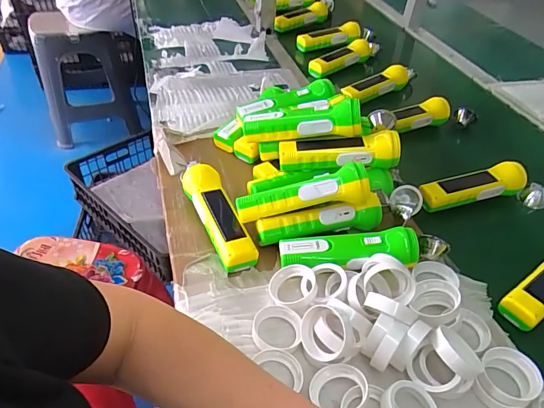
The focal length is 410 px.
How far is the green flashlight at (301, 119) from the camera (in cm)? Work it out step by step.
Edge pixels: (241, 127), (361, 115)
Real size ≈ 16.3 cm
Apparent size = √((361 − 241)² + (127 − 115)²) = 121 px
Depth = focal length × real size ÷ apparent size = 410 × 16.3 ÷ 121 = 55.2 cm
